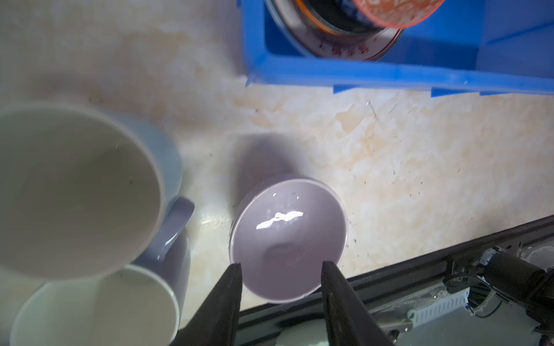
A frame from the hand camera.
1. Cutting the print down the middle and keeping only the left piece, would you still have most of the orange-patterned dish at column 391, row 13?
no
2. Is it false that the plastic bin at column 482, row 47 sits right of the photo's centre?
no
